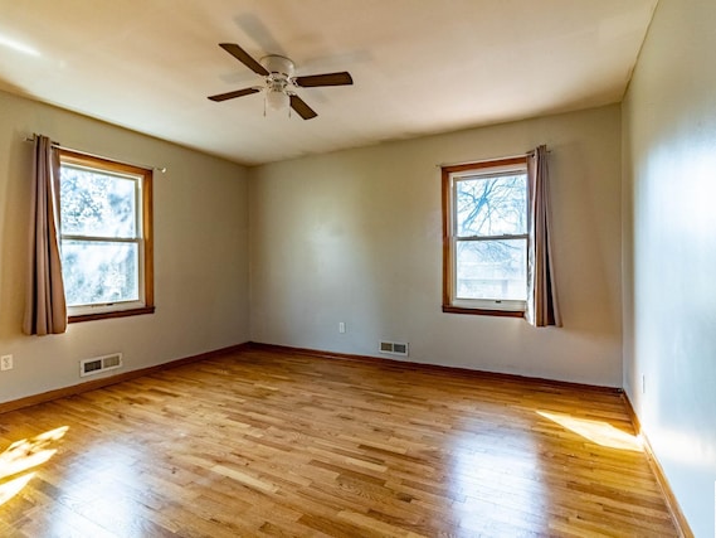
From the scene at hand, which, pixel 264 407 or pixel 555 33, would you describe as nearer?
pixel 555 33

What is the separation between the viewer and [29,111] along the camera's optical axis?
3406 mm

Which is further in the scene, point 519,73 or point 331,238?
point 331,238

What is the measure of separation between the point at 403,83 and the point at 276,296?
344cm

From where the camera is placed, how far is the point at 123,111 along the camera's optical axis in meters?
3.60

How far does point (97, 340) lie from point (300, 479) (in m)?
2.94

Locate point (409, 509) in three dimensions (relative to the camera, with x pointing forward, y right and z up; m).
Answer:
(1.82, 0.25, -1.17)

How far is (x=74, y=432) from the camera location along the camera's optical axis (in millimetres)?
2801

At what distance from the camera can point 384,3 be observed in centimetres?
205

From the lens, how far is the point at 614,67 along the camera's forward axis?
2693 millimetres

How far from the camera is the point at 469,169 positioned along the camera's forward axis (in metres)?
4.07

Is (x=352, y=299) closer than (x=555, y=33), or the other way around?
(x=555, y=33)

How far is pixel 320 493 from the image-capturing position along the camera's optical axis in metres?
1.99

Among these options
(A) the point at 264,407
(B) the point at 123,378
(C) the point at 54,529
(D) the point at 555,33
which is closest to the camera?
(C) the point at 54,529

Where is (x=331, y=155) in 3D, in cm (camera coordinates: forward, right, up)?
(492, -34, 147)

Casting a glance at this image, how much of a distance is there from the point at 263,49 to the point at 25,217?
8.52ft

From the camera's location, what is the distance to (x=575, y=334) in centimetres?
353

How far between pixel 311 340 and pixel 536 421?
3060mm

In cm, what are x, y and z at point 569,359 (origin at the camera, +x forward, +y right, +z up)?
(356, 204, -87)

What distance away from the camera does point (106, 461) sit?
2363 millimetres

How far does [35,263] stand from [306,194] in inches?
114

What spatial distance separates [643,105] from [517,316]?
211 centimetres

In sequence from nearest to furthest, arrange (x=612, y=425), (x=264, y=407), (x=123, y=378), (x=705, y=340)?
(x=705, y=340), (x=612, y=425), (x=264, y=407), (x=123, y=378)
